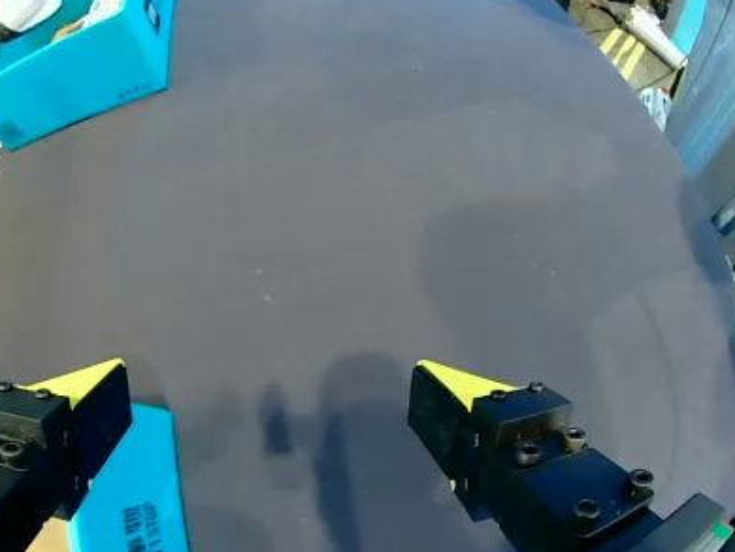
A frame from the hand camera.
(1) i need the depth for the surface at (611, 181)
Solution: 15.1 inches
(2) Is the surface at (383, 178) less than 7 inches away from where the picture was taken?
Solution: No
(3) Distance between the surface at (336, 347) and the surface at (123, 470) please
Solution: 7.6 inches
